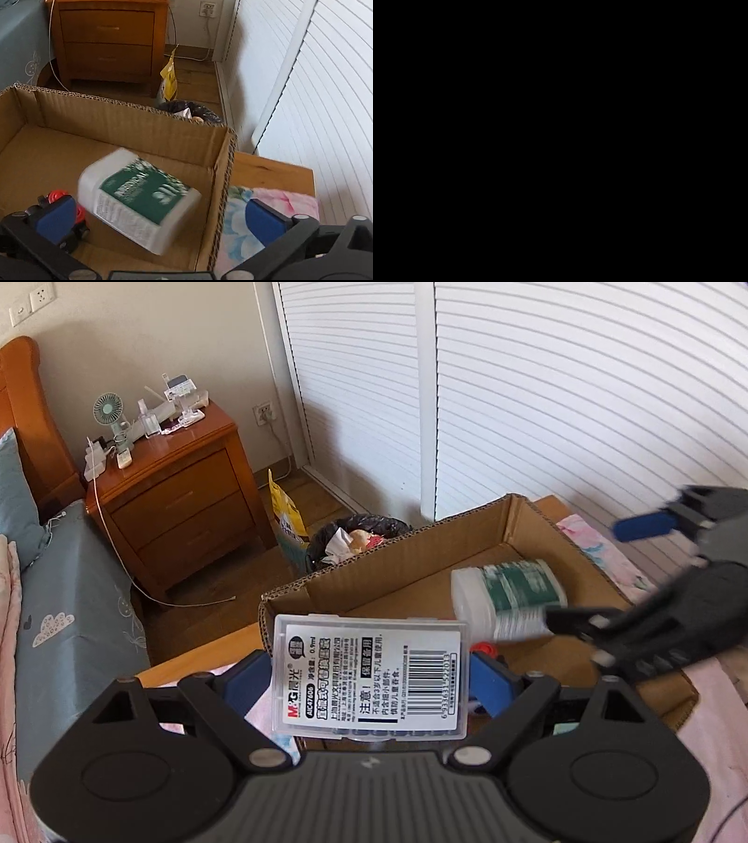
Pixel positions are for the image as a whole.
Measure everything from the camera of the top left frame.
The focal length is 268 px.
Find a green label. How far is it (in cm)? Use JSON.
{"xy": [140, 196], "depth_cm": 20.4}
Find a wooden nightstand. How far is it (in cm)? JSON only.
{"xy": [110, 35], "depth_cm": 98.3}
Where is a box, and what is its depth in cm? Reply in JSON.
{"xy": [120, 111], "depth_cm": 25.8}
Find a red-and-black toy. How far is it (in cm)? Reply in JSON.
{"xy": [63, 210], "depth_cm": 10.9}
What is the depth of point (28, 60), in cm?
85.4
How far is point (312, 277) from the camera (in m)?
0.05
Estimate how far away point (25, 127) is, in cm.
30.4
